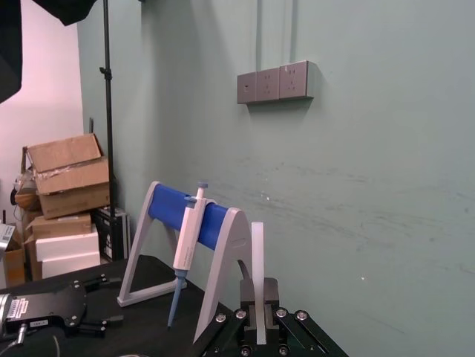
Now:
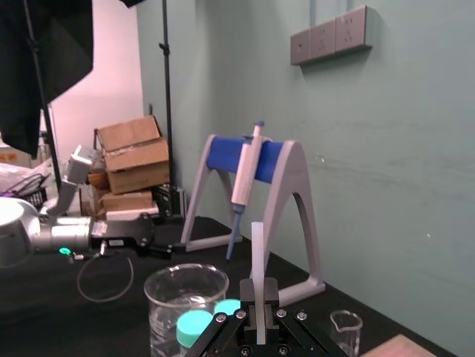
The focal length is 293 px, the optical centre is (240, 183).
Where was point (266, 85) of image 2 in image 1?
[213, 118]
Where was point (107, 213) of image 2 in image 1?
[38, 241]
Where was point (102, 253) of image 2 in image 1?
[19, 342]
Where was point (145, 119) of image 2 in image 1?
[84, 137]
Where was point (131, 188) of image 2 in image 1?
[67, 212]
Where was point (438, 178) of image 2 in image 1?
[370, 226]
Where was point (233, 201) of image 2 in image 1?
[175, 265]
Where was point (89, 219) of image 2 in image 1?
[5, 297]
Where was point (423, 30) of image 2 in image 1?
[357, 90]
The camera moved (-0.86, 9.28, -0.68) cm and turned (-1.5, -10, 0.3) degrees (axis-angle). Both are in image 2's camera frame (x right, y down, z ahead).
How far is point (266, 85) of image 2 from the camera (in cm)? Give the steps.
Match in image 1: (213, 118)
Lens distortion: small
Without the rotation = (213, 118) rotated by (1.5, 10, -0.3) degrees = (264, 110)
Shift in y = 110 - 85 = 25 px
Pixels from centre = 110 - 183 = -73 px
Depth = (focal length × move down - pixels from centre × move ahead) / shift = (293 × 9.28 - (-73) × (-0.68)) / 25 = (2719.04 - 49.64) / 25 = 2669.4 / 25 = 106.8 cm
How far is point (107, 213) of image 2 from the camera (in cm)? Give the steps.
Match in image 1: (38, 241)
Lens distortion: small
Without the rotation = (38, 241) rotated by (1.5, 10, -0.3) degrees = (107, 229)
Shift in y = 229 - 213 = 16 px
Pixels from centre = 229 - 183 = 46 px
Depth = (focal length × move down - pixels from centre × move ahead) / shift = (293 × 9.28 - 46 × (-0.68)) / 16 = (2719.04 - (-31.28)) / 16 = 2750.32 / 16 = 171.9 cm
